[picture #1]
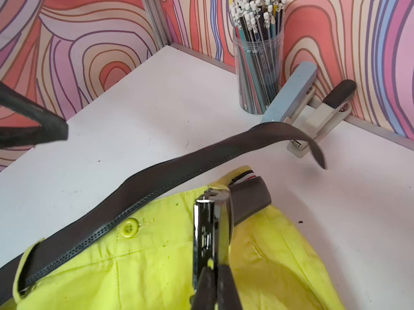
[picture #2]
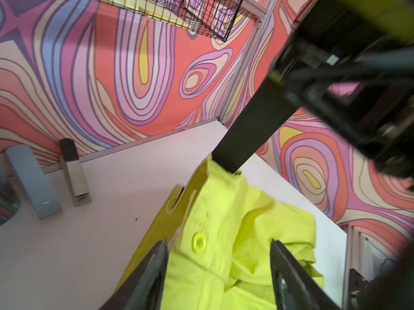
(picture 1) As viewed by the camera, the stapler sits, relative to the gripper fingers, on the right.
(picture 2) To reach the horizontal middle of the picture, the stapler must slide right.
